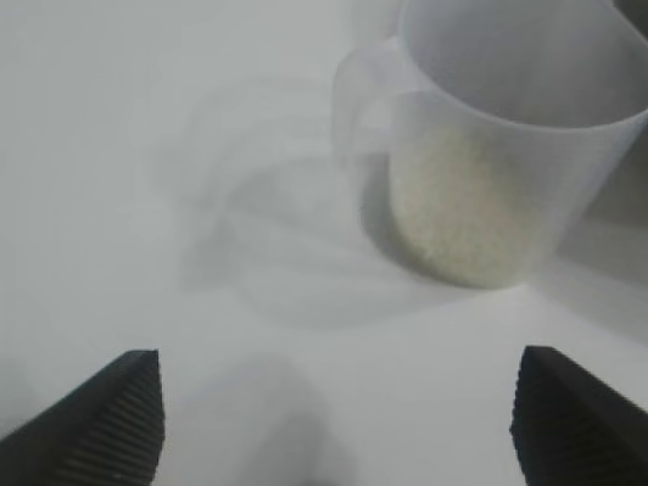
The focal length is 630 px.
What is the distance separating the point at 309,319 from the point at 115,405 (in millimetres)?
108

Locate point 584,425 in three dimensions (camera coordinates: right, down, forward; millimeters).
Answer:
(39, 27, 94)

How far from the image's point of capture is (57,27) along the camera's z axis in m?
0.290

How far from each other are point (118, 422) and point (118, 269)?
12.1 centimetres

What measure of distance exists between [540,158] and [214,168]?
0.129 metres

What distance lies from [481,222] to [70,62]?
0.639 feet

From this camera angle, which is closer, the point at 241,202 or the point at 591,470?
the point at 591,470

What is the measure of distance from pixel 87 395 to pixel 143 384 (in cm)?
1.3

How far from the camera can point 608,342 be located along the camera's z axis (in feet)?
0.653

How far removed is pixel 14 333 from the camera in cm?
20.1

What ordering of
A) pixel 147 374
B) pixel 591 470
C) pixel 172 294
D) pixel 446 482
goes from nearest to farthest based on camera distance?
pixel 591 470, pixel 147 374, pixel 446 482, pixel 172 294

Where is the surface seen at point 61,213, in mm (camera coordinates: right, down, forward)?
(-94, -10, 230)

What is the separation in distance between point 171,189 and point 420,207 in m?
0.096

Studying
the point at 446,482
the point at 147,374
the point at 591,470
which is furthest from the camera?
the point at 446,482

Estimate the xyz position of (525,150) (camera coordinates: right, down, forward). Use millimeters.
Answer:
(51, -23, 157)

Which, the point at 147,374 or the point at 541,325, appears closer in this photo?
the point at 147,374

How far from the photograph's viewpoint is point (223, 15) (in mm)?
298

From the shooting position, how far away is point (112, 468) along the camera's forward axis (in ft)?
0.326

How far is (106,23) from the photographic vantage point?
293mm

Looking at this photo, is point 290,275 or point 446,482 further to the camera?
point 290,275

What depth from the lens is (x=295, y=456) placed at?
177 mm

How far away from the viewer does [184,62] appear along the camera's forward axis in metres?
0.278

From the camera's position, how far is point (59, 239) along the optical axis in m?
0.223
